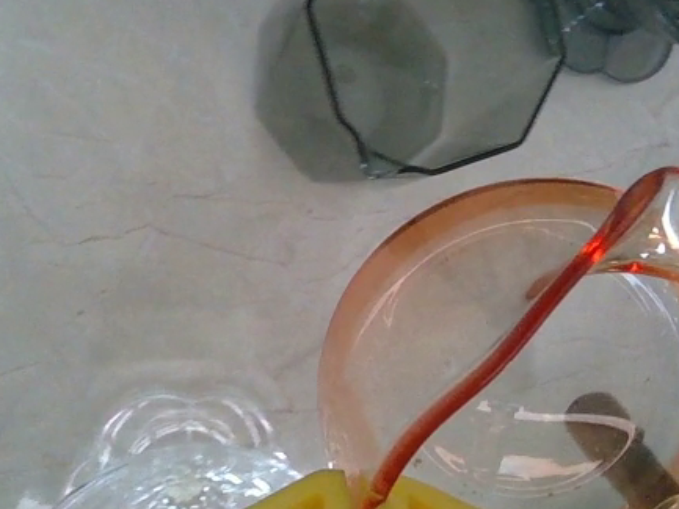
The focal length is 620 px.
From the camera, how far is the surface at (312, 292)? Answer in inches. 11.0 inches.
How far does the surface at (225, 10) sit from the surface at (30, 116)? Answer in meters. 0.088 meters.
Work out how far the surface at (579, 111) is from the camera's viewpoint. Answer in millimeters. 305 millimeters.
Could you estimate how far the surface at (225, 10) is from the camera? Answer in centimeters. 25.9 centimeters.
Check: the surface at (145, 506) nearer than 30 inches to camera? Yes.
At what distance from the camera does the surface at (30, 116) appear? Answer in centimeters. 24.4 centimeters.
